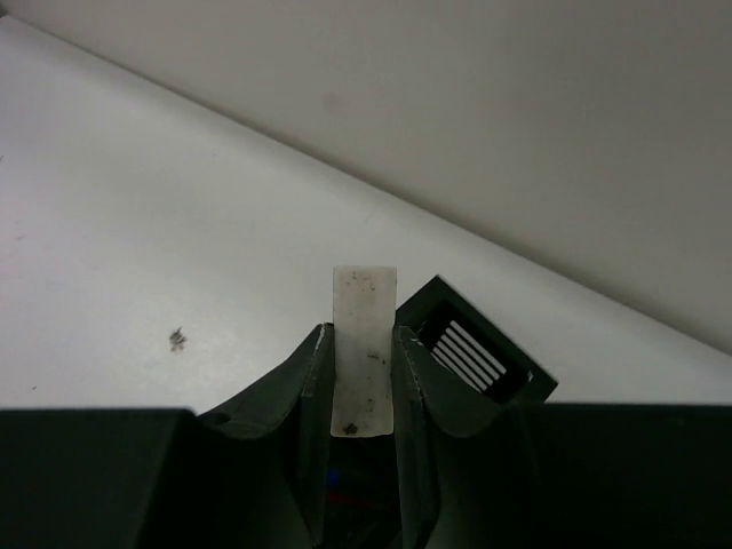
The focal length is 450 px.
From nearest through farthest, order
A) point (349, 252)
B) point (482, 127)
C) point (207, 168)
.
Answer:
1. point (482, 127)
2. point (349, 252)
3. point (207, 168)

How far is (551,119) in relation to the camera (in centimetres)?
36.1

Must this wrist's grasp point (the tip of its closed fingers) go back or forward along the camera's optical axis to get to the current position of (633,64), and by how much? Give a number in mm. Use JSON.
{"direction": "forward", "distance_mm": 155}

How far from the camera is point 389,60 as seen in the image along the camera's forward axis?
1.279 ft

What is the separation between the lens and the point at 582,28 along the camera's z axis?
11.85 inches

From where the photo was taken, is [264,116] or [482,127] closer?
[482,127]

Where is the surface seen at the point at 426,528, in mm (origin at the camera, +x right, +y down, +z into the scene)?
(10, 41, 72)

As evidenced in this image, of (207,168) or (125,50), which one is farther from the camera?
(125,50)

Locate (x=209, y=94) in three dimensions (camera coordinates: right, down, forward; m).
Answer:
(-0.182, -0.213, 0.535)

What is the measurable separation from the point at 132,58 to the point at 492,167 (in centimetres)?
45.9

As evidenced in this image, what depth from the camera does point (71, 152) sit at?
495 millimetres

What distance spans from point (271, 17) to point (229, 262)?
233mm

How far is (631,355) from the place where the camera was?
0.45m

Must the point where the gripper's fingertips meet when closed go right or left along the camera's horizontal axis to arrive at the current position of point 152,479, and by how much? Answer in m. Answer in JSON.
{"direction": "left", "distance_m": 0.017}

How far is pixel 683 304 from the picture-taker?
441mm

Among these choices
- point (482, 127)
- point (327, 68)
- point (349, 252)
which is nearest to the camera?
point (482, 127)

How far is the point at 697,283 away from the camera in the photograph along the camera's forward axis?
0.41 metres

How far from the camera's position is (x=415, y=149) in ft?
1.49

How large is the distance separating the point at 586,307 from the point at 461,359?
21.4 centimetres

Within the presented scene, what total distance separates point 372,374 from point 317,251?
13.00 inches

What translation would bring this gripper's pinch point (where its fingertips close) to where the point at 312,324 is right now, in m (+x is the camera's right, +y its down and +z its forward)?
(-0.046, 0.028, 0.277)

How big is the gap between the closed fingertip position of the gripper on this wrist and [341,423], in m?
0.03

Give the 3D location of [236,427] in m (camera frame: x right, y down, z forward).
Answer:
(-0.018, 0.022, 0.065)

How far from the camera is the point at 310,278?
17.74 inches

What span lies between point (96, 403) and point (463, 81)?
0.40m

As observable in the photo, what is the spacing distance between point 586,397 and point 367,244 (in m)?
0.26

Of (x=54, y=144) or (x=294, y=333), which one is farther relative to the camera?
(x=54, y=144)
